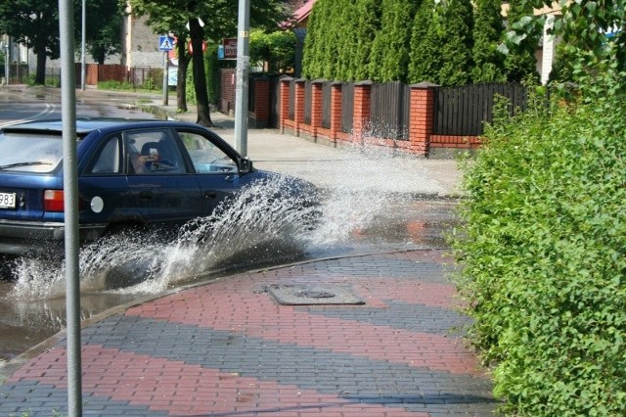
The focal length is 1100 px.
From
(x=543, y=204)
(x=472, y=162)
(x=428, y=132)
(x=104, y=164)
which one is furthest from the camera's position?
(x=428, y=132)

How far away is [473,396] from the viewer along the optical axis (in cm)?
646

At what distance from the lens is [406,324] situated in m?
8.40

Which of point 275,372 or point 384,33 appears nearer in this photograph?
point 275,372

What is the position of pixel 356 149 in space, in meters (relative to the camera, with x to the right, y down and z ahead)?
(1.08, -1.47, 27.20)

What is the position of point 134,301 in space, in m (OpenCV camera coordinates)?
(-1.49, 0.78, 9.13)

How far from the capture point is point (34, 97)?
63.8m

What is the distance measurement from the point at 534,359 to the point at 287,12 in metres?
39.4

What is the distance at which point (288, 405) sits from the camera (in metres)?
6.25

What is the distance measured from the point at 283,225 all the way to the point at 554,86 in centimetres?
514

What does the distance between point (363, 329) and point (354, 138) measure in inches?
749

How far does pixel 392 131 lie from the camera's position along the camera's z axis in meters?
25.2

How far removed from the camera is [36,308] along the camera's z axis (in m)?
9.45

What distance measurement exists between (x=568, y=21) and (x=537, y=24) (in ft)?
0.61

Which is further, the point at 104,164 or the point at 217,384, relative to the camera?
the point at 104,164

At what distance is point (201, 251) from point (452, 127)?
13.9 meters

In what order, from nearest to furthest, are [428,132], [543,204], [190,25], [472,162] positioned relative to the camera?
[543,204], [472,162], [428,132], [190,25]

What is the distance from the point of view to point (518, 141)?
724 centimetres

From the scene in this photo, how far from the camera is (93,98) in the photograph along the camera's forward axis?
64.6 metres

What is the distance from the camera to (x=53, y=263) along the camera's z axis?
33.3 feet

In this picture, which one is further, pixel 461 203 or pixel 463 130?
pixel 463 130

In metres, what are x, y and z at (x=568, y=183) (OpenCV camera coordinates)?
(1.29, -0.13, 5.52)

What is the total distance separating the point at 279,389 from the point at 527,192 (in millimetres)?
1878
